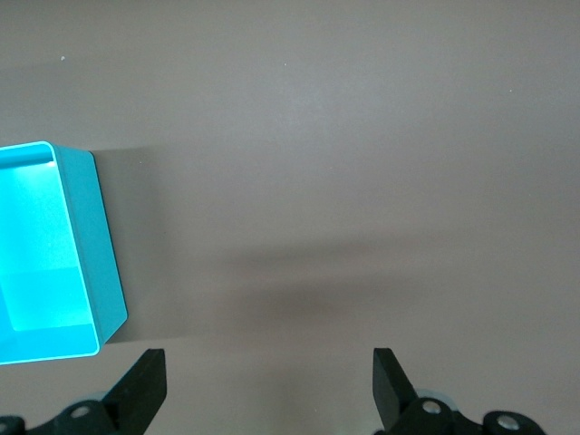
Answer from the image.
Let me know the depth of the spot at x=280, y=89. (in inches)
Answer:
Approximately 21.1 inches.
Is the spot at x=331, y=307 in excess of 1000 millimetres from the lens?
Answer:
no
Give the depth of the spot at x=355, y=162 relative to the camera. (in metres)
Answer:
Estimated at 0.549 metres.
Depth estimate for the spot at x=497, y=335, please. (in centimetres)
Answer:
The camera is 58.5 centimetres from the spot at x=497, y=335.
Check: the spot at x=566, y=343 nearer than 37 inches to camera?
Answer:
yes
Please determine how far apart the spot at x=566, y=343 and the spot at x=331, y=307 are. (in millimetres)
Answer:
They're about 395 millimetres apart.
